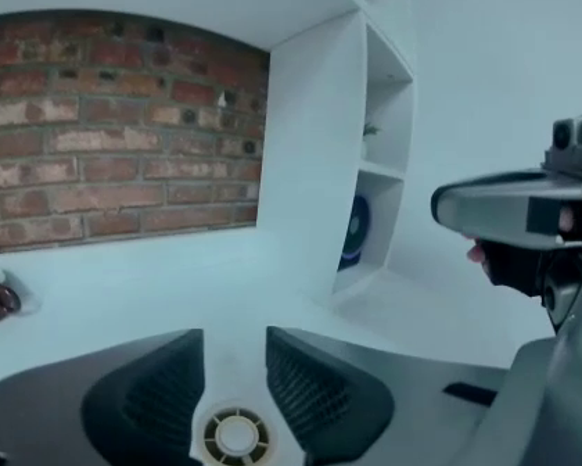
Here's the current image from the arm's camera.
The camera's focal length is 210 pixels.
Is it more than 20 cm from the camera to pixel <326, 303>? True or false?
true
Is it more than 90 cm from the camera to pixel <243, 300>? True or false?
false
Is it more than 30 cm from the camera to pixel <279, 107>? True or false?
true
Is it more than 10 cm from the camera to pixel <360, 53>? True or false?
true
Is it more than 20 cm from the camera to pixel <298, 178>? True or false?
true
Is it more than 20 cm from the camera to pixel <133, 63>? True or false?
true
